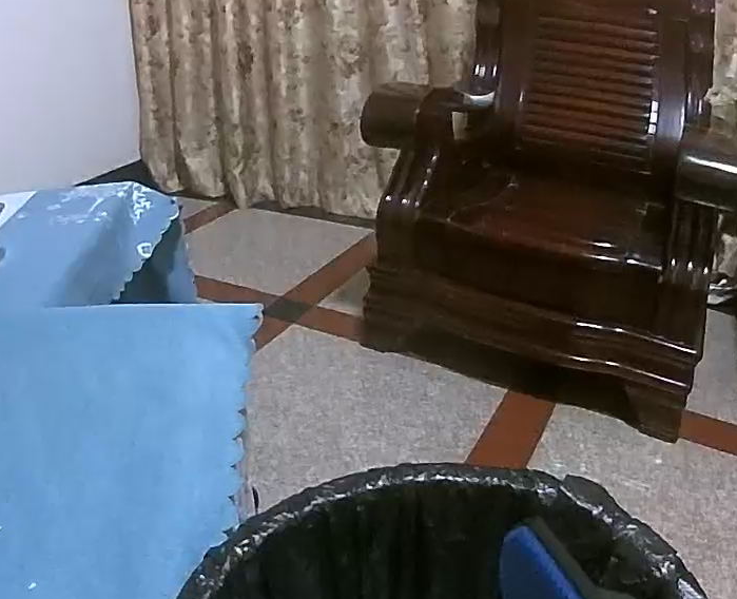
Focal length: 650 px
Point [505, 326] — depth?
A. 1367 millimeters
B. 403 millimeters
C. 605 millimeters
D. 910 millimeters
A

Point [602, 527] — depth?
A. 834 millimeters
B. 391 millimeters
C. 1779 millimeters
B

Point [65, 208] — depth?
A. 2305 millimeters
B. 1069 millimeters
B

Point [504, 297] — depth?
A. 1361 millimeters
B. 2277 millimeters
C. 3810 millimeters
A

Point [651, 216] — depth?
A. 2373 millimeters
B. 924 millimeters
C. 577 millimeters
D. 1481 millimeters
D

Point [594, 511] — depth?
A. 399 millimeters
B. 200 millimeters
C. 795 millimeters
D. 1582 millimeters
A

